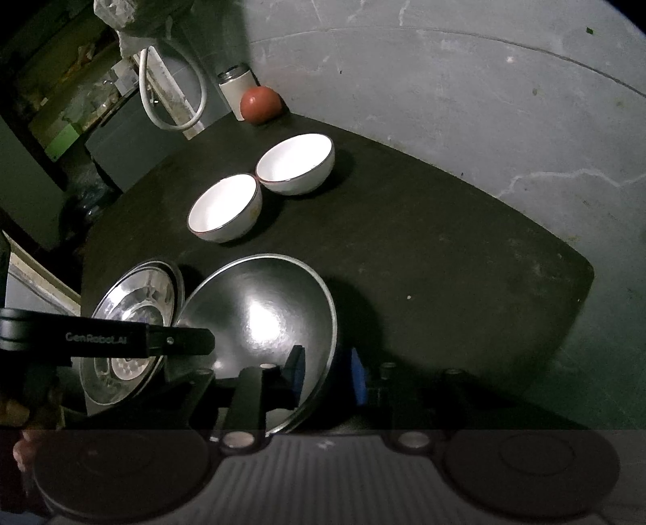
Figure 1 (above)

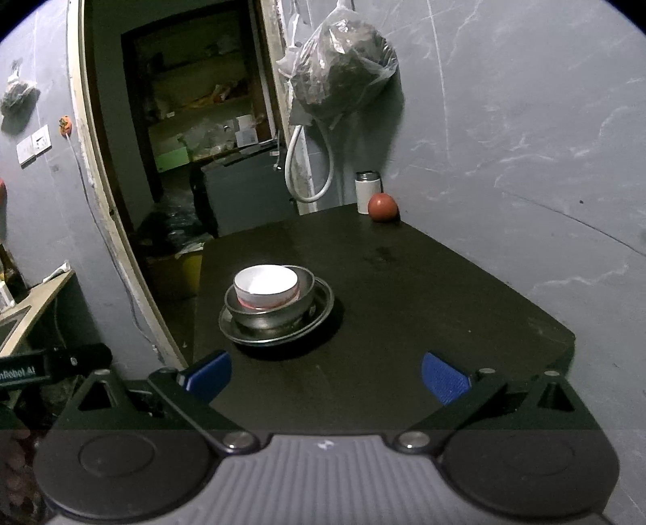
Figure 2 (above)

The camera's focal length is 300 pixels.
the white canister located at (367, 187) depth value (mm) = 747
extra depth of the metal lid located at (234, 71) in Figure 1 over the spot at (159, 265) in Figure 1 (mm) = 160
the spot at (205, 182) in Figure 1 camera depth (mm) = 411
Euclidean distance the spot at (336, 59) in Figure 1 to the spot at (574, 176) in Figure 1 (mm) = 268
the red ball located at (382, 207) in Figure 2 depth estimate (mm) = 694
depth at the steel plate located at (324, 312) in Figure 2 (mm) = 387
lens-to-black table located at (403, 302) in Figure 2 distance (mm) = 436
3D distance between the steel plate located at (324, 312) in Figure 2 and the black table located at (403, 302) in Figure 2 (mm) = 128
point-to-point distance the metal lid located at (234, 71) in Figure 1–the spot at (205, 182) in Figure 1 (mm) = 236
